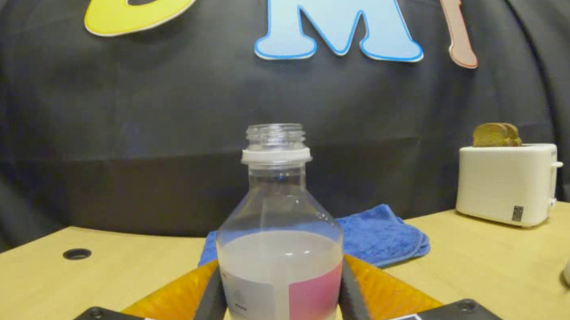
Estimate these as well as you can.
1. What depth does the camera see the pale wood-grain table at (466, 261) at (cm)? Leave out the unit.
27.6
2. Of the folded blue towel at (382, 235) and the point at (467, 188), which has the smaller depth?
folded blue towel at (382, 235)
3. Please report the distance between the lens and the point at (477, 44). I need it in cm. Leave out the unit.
52.6
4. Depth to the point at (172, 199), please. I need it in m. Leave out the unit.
0.449
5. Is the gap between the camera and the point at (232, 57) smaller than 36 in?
yes
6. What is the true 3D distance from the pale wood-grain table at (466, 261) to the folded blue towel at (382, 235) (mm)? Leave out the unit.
147
